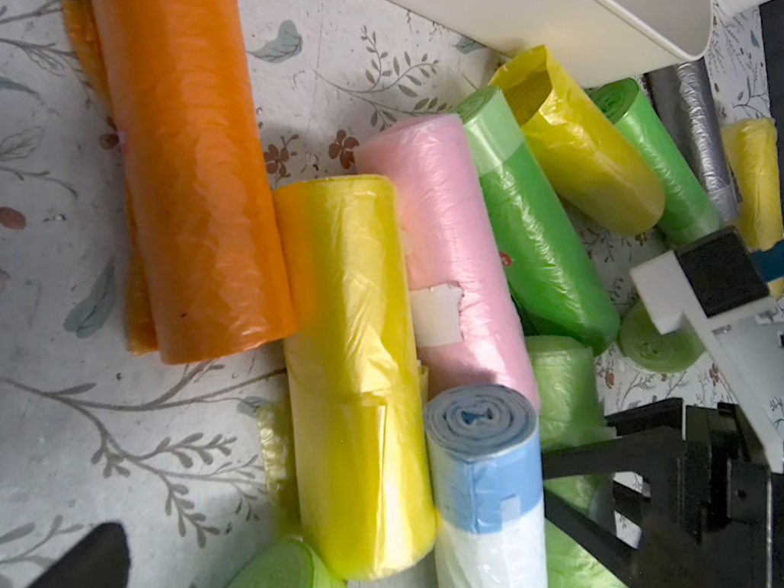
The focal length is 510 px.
If the camera moved only as far as the yellow roll at (x=365, y=496) is away, would it still fall short of the green roll at (x=558, y=292)? yes
For the green roll at (x=558, y=292) to switch to the other side of the gripper, must it move left or right in the camera's view? left
Suppose a lens blur is added that grows stronger with distance from the camera. Which of the green roll at (x=558, y=292) or the yellow roll at (x=365, y=496) would be more blurred? the green roll
